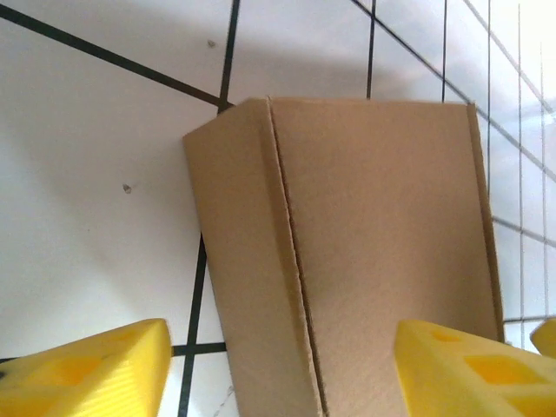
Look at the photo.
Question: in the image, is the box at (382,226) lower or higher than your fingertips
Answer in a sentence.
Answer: In the image, the box at (382,226) appears higher than the fingertips.

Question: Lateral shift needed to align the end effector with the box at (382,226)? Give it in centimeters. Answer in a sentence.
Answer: In the left-right direction, the box at (382,226) is displaced from the claw by 4 cm to the right.

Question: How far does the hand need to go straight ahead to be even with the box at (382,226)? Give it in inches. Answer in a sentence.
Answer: The axial distance from the jaws to the box at (382,226) is 2 in.

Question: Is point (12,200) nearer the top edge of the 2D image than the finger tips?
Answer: Yes.

